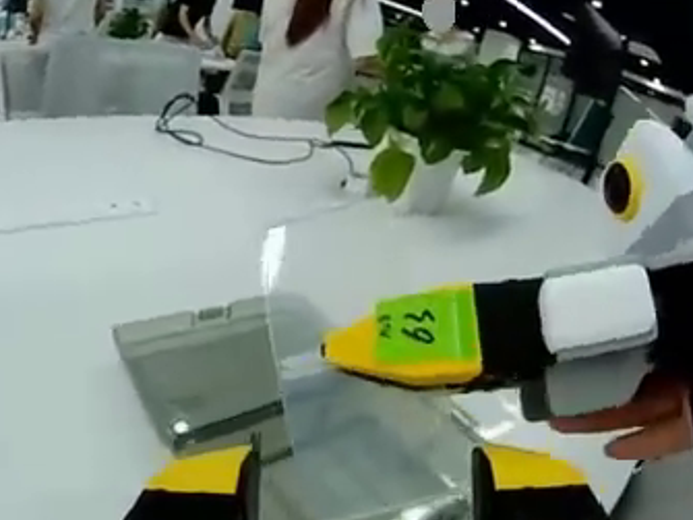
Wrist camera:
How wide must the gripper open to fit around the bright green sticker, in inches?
~0.7in.
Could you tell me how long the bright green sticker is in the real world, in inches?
~1.1in.
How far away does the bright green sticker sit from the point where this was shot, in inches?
~4.6in.
